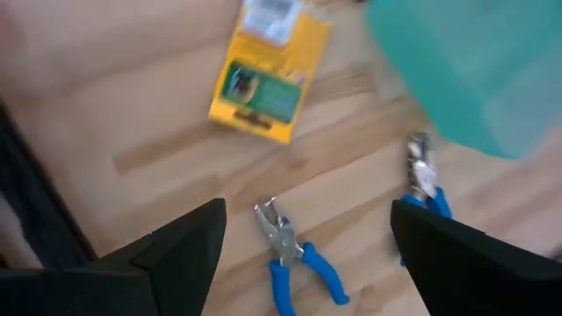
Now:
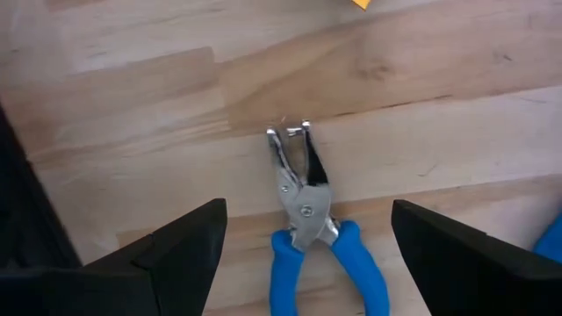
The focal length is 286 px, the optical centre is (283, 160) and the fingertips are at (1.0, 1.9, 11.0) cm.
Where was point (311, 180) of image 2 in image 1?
[282, 226]
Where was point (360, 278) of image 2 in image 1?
[321, 272]
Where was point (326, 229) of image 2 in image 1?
[296, 250]
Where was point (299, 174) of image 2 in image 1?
[275, 224]
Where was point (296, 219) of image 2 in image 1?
[280, 249]
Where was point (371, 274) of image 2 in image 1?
[326, 267]
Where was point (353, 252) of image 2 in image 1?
[314, 258]
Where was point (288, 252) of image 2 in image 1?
[280, 269]
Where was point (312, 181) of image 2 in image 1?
[283, 224]
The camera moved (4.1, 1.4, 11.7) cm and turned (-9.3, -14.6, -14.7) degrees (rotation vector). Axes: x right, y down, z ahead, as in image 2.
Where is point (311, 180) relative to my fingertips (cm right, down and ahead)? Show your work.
Match in image 1: (282, 226)
Lens distortion: small
Corrected for the turn = (282, 226) rotated by (9.3, 14.6, 14.7) degrees = (344, 187)
Parallax in x = 344 - 311 = 33 px
Pixels from centre = 344 - 283 = 61 px
Depth = (focal length * move right - pixels from centre * move ahead) / parallax = (286 * 4.1 - 61 * 11.7) / 33 = (1172.6 - 713.7) / 33 = 458.9 / 33 = 13.9 cm
Right of the camera = (x - centre x) * depth / focal length = (311 - 283) * 13.9 / 286 = 1.4 cm
Down from the camera = (y - centre y) * depth / focal length = (180 - 160) * 13.9 / 286 = 1.0 cm
Offset = (right, down, depth) - fingertips = (1.4, 1.0, 13.9) - (1.0, 1.9, 11.0) = (0.4, -0.9, 2.9) cm
If I closed now, would that point be between the fingertips? no
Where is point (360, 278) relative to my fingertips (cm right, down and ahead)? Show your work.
Match in image 1: (321, 272)
Lens distortion: small
Corrected for the turn = (321, 272) rotated by (9.3, 14.6, 14.7) degrees = (370, 241)
Parallax in y = 241 - 278 = -37 px
Pixels from centre = 241 - 160 = 81 px
Depth = (focal length * move down - pixels from centre * move ahead) / parallax = (286 * 1.4 - 81 * 11.7) / (-37) = (400.4 - 947.7) / (-37) = -547.3 / (-37) = 14.8 cm
Right of the camera = (x - centre x) * depth / focal length = (360 - 283) * 14.8 / 286 = 4.0 cm
Down from the camera = (y - centre y) * depth / focal length = (278 - 160) * 14.8 / 286 = 6.1 cm
Offset = (right, down, depth) - fingertips = (4.0, 6.1, 14.8) - (1.0, 1.9, 11.0) = (3.0, 4.2, 3.8) cm
If I closed now, would that point be between the fingertips? no
